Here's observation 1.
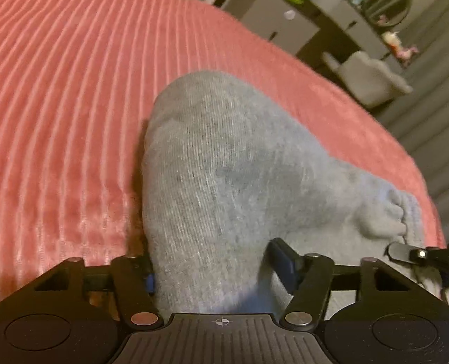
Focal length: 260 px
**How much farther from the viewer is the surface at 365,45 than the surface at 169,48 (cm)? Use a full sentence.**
The surface at 365,45 is farther from the camera than the surface at 169,48 by 102.6 centimeters.

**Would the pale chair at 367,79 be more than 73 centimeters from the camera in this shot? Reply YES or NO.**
YES

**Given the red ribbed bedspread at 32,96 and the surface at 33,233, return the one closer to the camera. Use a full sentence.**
Between the red ribbed bedspread at 32,96 and the surface at 33,233, the lens is nearest to the surface at 33,233.

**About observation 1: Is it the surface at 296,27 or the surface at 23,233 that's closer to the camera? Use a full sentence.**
Of the surface at 296,27 and the surface at 23,233, the camera is closer to the surface at 23,233.

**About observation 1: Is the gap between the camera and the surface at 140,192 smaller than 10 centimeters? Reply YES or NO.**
NO

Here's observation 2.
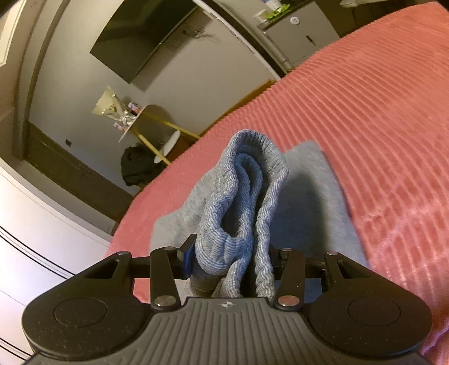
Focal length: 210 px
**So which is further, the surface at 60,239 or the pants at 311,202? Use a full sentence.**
For the surface at 60,239 versus the pants at 311,202, the deeper object is the surface at 60,239.

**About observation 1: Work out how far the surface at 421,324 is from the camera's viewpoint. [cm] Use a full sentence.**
The distance between the lens and the surface at 421,324 is 4.7 centimeters.

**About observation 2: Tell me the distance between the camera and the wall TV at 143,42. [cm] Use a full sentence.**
The camera sees the wall TV at 143,42 at a depth of 128.4 centimeters.

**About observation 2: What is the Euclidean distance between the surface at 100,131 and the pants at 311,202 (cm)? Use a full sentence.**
The distance from the surface at 100,131 to the pants at 311,202 is 242.5 centimeters.

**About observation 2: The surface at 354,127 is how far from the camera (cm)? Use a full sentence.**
The camera sees the surface at 354,127 at a depth of 24.7 centimeters.

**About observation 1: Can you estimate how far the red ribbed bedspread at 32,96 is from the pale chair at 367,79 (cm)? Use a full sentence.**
In the real scene, the pale chair at 367,79 and the red ribbed bedspread at 32,96 are separated by 153.8 centimeters, point to point.

